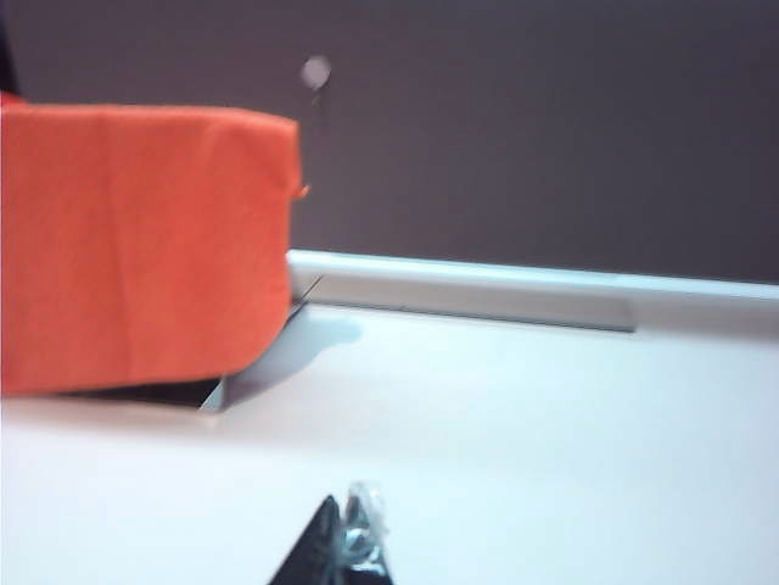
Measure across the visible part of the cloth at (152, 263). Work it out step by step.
Actual span: about 21.3 cm
Edges: (152, 106), (152, 383)
Span in pixels = 383 - 106 = 277 px
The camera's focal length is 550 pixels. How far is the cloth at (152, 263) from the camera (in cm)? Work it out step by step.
Distance from the camera = focal length * actual span / span in pixels = 550 * 21.3 / 277 = 42.3 cm
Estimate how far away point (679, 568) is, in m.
0.305
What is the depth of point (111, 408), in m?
0.440
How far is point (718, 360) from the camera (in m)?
0.534
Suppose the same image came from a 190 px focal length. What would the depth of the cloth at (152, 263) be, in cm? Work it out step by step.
Distance from the camera = focal length * actual span / span in pixels = 190 * 21.3 / 277 = 14.6 cm
